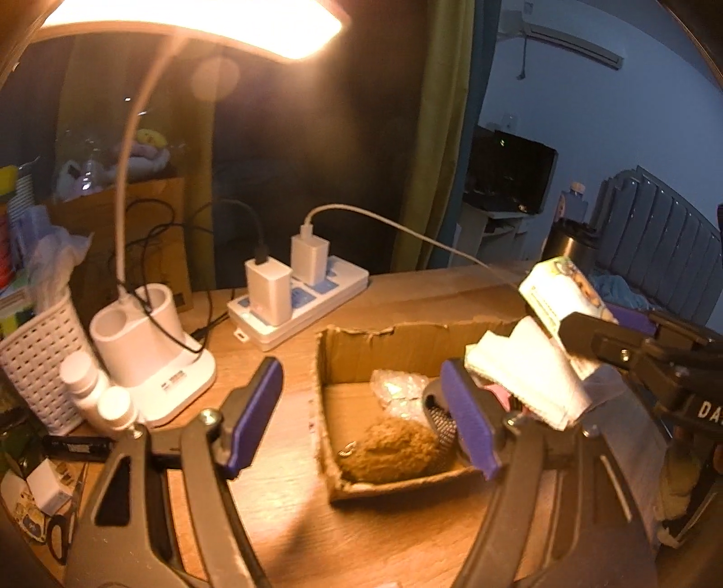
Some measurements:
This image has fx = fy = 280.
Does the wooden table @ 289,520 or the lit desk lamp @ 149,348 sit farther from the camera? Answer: lit desk lamp
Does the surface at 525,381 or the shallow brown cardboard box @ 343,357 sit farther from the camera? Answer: shallow brown cardboard box @ 343,357
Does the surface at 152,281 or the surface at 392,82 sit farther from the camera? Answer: surface at 392,82
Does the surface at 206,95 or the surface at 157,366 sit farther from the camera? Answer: surface at 206,95
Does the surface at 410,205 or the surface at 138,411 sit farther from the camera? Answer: surface at 410,205
